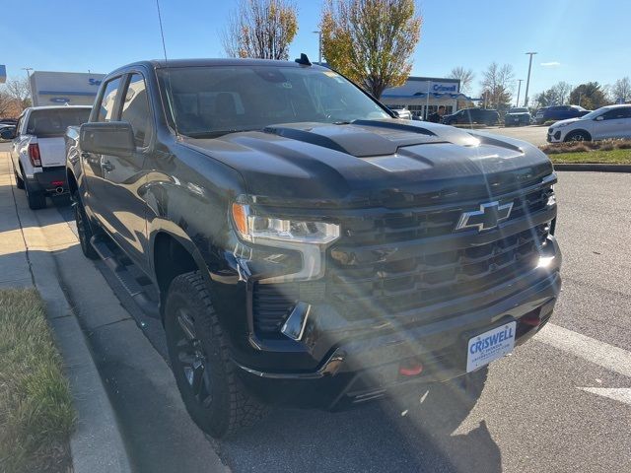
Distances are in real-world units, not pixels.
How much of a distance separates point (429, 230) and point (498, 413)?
54.0 inches

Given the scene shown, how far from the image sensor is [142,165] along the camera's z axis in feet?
9.90

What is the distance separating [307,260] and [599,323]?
2.94m

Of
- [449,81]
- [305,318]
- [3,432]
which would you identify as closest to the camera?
[305,318]

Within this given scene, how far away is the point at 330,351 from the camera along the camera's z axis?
195cm

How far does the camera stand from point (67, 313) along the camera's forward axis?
13.2ft

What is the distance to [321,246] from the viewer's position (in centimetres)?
194

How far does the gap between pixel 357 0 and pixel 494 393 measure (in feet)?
61.9

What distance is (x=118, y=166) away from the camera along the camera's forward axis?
11.5 ft

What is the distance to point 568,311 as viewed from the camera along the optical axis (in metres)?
4.03

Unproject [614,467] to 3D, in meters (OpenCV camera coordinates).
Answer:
(1.42, 1.10, 2.37)

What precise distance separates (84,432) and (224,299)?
44.5 inches

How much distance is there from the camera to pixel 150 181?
289cm

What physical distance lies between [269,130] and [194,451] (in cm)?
180

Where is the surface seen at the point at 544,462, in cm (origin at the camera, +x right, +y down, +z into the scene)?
(111, 110, 242)

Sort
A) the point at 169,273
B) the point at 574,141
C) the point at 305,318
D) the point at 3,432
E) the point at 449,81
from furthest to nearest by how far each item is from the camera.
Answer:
1. the point at 449,81
2. the point at 574,141
3. the point at 169,273
4. the point at 3,432
5. the point at 305,318

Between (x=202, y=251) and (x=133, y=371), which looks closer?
(x=202, y=251)

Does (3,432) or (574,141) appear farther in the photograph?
(574,141)

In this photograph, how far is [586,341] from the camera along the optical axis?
11.7ft

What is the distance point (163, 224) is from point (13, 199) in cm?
926

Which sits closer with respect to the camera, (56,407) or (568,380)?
(56,407)

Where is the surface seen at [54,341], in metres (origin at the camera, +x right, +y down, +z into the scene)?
(-1.75, 0.70, 3.34)

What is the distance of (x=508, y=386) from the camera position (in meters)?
3.06
